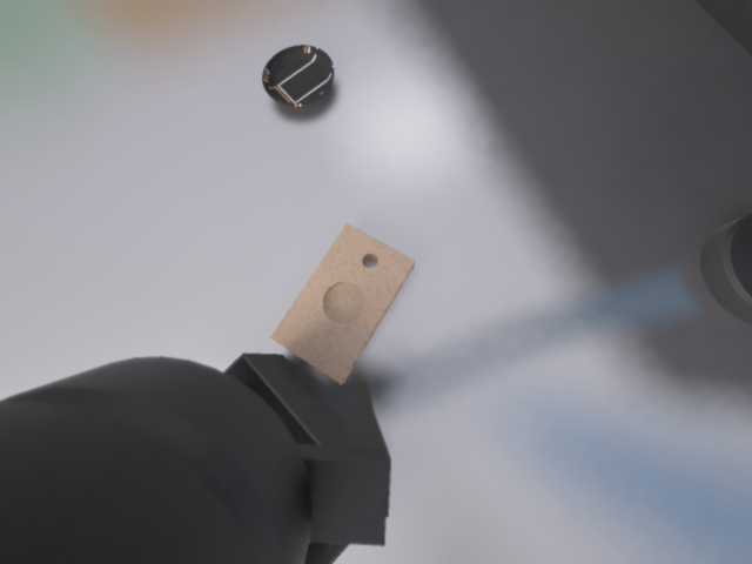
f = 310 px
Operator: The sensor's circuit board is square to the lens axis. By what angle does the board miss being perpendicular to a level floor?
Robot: Approximately 76°
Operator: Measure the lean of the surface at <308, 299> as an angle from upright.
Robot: Approximately 90°
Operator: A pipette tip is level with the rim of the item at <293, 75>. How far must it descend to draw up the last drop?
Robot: Approximately 0.9 centimetres
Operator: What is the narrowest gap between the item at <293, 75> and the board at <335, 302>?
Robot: Approximately 13.4 centimetres
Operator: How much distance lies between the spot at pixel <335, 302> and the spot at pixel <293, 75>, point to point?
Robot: Approximately 24.3 centimetres
